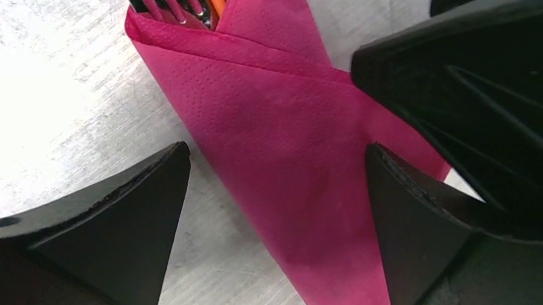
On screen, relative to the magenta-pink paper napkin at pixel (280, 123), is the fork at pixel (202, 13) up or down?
up
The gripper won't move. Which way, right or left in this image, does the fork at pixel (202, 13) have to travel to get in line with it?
right
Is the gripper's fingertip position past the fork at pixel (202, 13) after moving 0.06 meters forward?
yes
